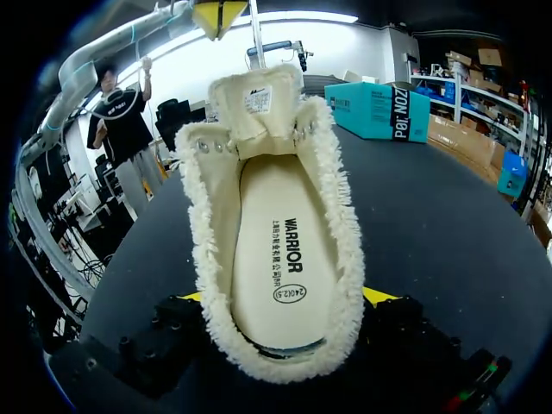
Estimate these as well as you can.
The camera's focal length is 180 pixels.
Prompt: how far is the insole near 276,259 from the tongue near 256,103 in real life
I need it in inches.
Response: 4.9 in

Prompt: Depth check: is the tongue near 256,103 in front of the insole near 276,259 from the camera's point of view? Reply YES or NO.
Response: NO

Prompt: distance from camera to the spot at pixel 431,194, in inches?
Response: 7.4 in

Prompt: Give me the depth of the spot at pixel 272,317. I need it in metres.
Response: 0.076 m

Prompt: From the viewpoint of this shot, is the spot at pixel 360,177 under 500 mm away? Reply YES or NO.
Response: YES

